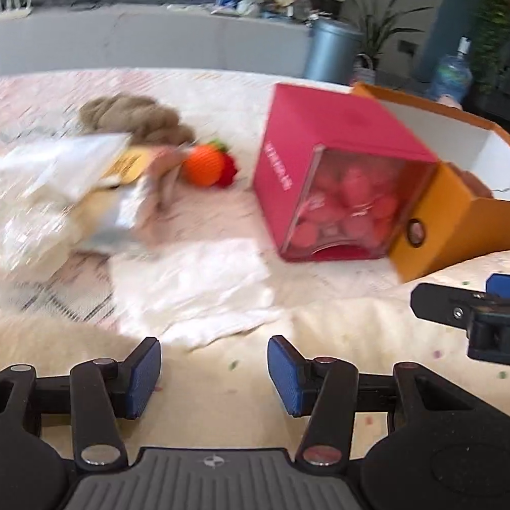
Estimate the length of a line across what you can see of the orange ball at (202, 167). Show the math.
Actual size ≈ 4.1 cm
Edge pixels: (194, 184), (213, 147)
Size in pixels = √((213 − 194)² + (184 − 147)²) = 42 px
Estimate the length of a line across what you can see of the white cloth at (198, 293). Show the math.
Actual size ≈ 10.9 cm
Edge pixels: (115, 309), (269, 281)
Size in pixels = √((269 − 115)² + (309 − 281)²) = 157 px
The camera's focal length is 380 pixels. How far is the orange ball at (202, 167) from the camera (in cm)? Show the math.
Depth = focal length × actual size / size in pixels = 380 × 4.1 / 42 = 37.1 cm
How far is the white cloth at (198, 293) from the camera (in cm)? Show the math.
Depth = focal length × actual size / size in pixels = 380 × 10.9 / 157 = 26.4 cm
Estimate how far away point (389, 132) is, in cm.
28.3
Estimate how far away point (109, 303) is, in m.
0.27
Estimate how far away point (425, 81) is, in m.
2.16
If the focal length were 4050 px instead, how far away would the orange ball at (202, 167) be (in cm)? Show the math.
Depth = focal length × actual size / size in pixels = 4050 × 4.1 / 42 = 395.4 cm
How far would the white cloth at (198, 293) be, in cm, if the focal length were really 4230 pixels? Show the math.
Depth = focal length × actual size / size in pixels = 4230 × 10.9 / 157 = 293.7 cm
